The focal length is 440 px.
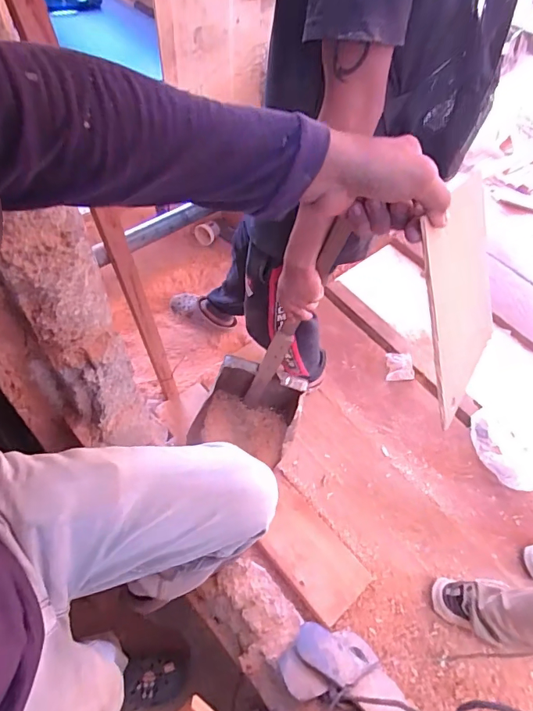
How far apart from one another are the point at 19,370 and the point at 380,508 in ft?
3.738

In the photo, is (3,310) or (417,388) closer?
(3,310)

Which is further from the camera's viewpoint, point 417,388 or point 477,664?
point 417,388

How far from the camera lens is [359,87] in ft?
1.923

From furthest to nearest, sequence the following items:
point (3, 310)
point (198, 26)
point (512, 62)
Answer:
point (512, 62), point (198, 26), point (3, 310)

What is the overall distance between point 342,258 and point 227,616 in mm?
798

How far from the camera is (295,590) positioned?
123.1 cm

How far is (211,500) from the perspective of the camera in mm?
520

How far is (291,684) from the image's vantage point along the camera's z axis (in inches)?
31.89

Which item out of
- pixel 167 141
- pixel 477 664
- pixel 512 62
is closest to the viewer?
pixel 167 141

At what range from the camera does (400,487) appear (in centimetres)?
147.4

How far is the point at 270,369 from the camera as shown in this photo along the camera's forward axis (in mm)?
1174

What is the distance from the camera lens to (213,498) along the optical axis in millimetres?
521

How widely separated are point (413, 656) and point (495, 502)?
57.3 centimetres

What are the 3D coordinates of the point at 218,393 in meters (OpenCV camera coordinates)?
(-0.149, 0.118, 1.376)

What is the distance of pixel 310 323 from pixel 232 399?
344 millimetres

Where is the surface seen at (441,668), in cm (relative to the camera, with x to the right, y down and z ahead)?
(46.9, 83.7, 118.5)

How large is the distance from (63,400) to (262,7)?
1418 millimetres

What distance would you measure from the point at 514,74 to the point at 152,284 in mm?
2134

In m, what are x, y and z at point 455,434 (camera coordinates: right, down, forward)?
(0.688, 0.286, 1.615)

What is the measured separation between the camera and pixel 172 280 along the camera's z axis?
6.143ft

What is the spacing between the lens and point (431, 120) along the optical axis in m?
0.676

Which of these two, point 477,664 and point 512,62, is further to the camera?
point 512,62
